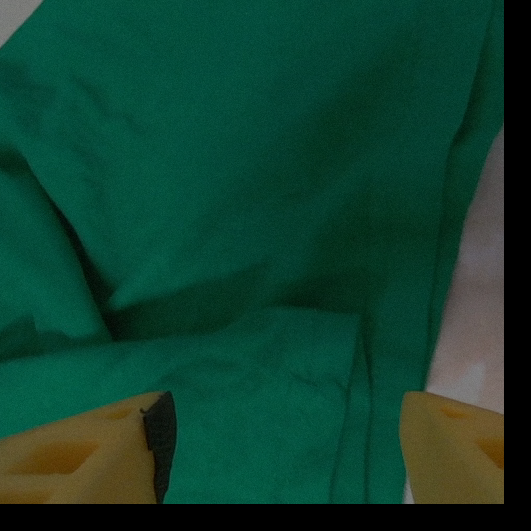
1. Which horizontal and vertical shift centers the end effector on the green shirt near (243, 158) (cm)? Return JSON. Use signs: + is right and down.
{"right_cm": -1.6, "down_cm": -3.7}
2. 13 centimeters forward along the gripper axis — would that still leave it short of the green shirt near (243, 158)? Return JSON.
{"result": false}
